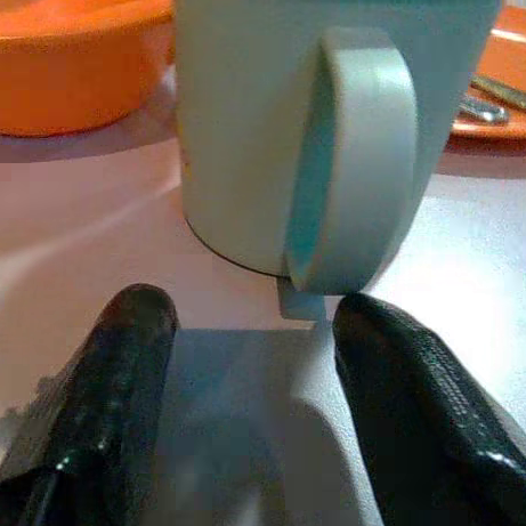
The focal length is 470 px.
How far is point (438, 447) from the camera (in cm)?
6.2
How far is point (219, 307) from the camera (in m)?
0.126
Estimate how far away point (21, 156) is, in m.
0.178
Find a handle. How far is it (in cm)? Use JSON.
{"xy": [355, 184], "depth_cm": 7.9}
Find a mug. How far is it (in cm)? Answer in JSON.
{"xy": [294, 106], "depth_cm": 10.0}
